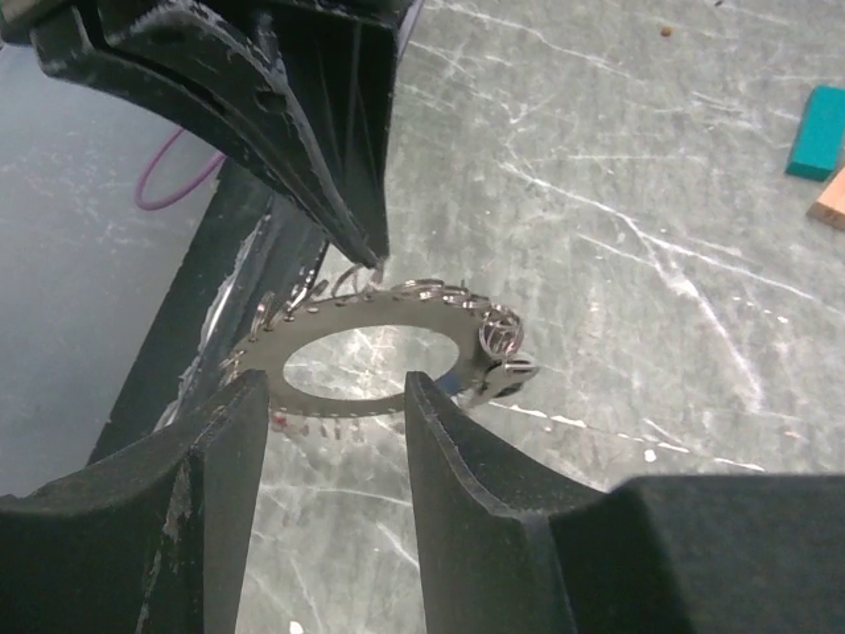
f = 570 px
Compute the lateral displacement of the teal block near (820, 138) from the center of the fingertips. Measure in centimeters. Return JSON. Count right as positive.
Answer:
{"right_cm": 33.6}
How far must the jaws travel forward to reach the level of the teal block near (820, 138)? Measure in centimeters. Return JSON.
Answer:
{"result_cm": 27.5}
